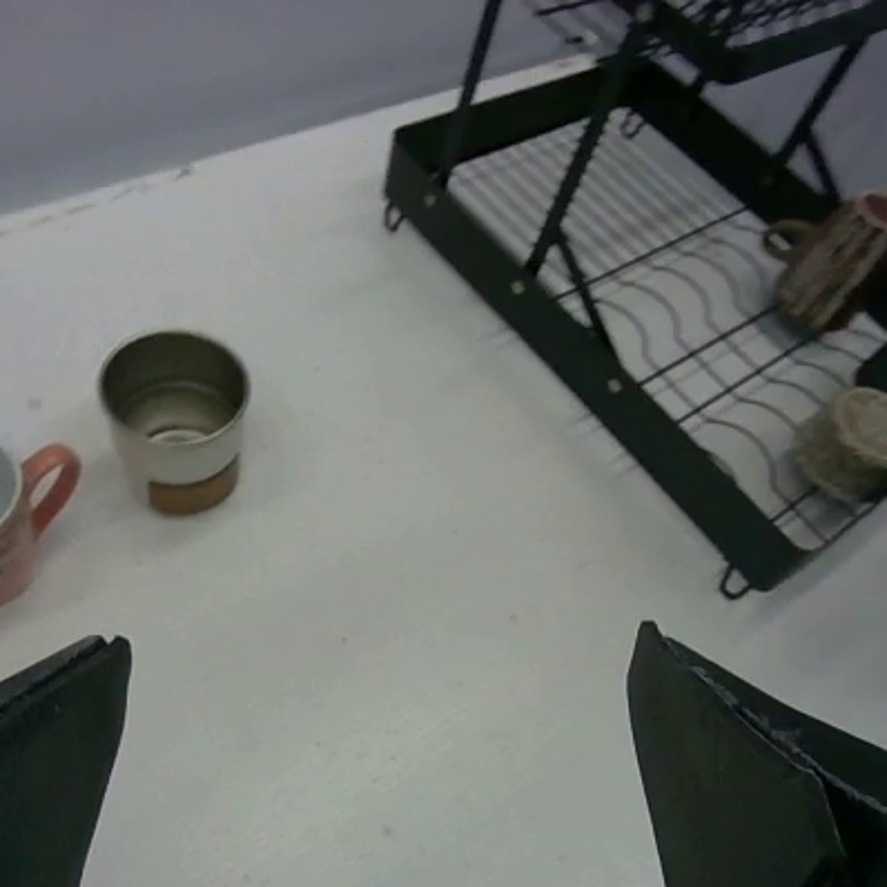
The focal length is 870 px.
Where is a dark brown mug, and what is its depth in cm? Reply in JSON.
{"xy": [836, 257], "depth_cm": 60.9}
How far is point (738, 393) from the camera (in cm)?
63.3
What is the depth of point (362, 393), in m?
0.572
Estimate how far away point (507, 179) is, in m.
0.695
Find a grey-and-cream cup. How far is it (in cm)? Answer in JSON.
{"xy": [172, 388], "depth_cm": 49.4}
